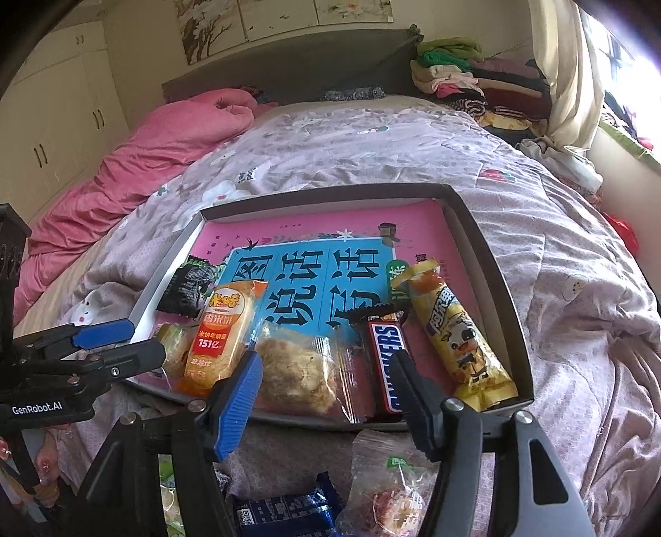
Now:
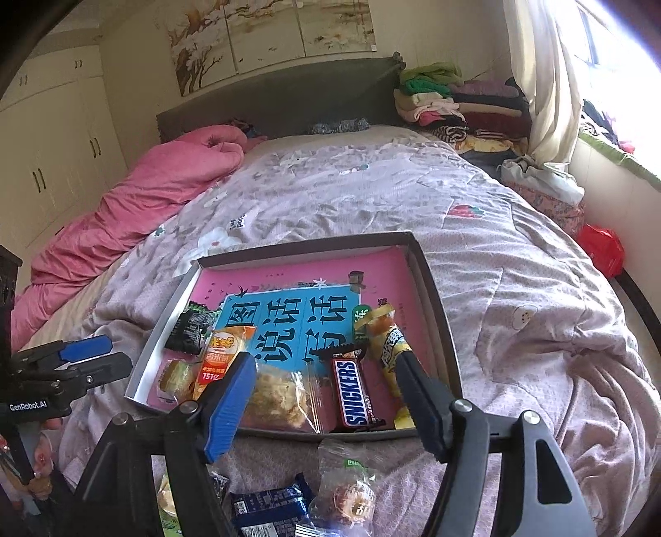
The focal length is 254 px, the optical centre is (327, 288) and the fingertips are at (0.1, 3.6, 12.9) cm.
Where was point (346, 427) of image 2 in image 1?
[390, 413]
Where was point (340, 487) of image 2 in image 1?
[380, 494]
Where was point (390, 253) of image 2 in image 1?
[424, 206]
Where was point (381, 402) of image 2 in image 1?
[432, 379]
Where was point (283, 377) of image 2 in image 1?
[305, 345]
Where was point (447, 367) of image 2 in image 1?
[505, 336]
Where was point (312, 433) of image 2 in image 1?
[344, 422]
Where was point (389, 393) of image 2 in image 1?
[441, 367]
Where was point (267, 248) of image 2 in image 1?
[282, 196]
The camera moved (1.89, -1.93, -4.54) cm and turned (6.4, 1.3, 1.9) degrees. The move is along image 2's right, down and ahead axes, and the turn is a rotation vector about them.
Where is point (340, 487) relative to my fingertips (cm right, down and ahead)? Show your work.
In image 1: (380, 494)
Lens distortion: noticeable, but triangulation still works here
Without the rotation = (380, 494) rotated by (-6.4, -1.3, -1.9) degrees = (387, 543)
Disparity in y = 543 - 487 = 56 px
Pixels from centre = 543 - 288 = 255 px
Depth = (focal length * move down - pixels from centre * move ahead) / disparity = (254 * (-1.93) - 255 * (-4.54)) / 56 = (-490.22 - (-1157.7)) / 56 = 667.48 / 56 = 11.9 cm
Right of the camera ≈ 0.8 cm
Down from the camera ≈ 12.1 cm
From the fingertips = (right, down, depth) - fingertips = (0.8, 12.1, 11.9) - (0.1, 3.6, 12.9) = (0.7, 8.5, -1.0) cm
Would closing now pinch that exact spot? no
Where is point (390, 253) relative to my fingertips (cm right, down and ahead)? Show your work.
In image 1: (424, 206)
Lens distortion: too large to triangulate
Depth by eye ≈ 29.7 cm
Right of the camera ≈ 7.5 cm
Down from the camera ≈ -4.3 cm
From the fingertips = (right, down, depth) - fingertips = (7.5, -4.3, 29.7) - (0.1, 3.6, 12.9) = (7.4, -7.9, 16.8) cm
Would closing now pinch that exact spot? no
